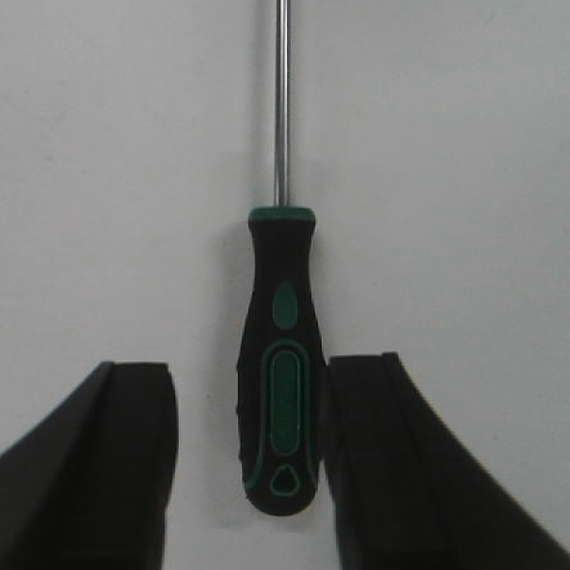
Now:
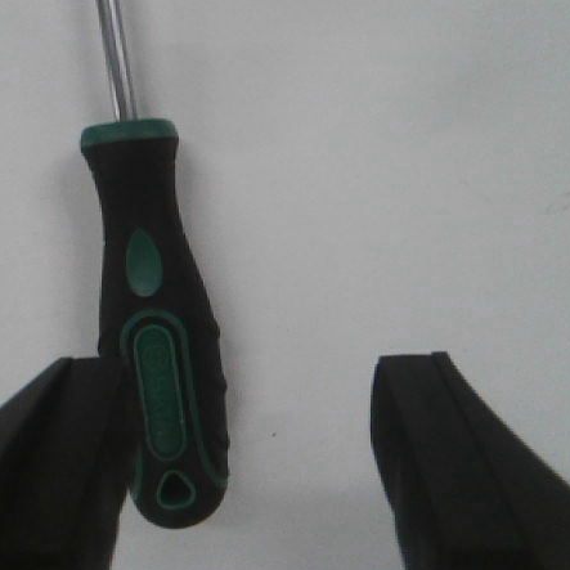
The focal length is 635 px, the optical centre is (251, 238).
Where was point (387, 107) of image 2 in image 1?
[463, 224]
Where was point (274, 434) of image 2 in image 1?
hidden
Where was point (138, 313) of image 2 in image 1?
[277, 341]
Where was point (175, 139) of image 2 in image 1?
[313, 223]
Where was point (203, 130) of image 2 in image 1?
[328, 221]
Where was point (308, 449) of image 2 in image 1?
hidden
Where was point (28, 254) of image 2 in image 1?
[190, 292]
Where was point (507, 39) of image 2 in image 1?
[554, 188]
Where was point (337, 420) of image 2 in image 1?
hidden
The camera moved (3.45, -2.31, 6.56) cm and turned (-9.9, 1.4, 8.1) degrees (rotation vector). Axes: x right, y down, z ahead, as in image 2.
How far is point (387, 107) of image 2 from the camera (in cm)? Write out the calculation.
Same point in image 1: (463, 224)
Lens distortion: small
Corrected for the turn = (463, 224) rotated by (9.9, -1.4, -8.1) degrees = (439, 84)
Shift in x = 439 − 387 = 52 px
Pixels from centre = 439 − 251 = 188 px
Depth = (focal length × move right − pixels from centre × move ahead) / shift = (635 × 3.45 − 188 × 6.56) / 52 = (2190.75 − 1233.28) / 52 = 957.47 / 52 = 18.4 cm
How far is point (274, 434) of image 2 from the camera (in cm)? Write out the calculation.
Same point in image 1: hidden, so can't triangulate
Depth ≈ 19.7 cm
